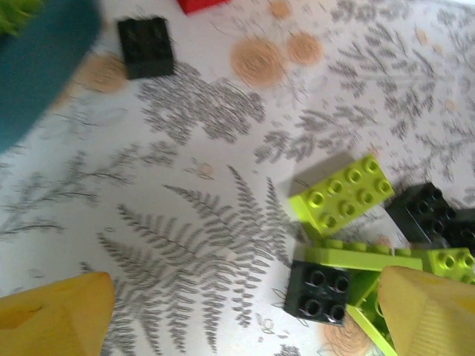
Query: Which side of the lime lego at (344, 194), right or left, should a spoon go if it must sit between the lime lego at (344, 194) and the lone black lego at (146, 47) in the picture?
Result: Left
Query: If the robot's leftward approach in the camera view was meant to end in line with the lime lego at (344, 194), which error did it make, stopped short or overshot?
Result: Overshot
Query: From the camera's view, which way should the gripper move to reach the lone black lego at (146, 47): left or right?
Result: Left
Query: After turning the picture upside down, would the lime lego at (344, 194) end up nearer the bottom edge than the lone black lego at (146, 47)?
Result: No
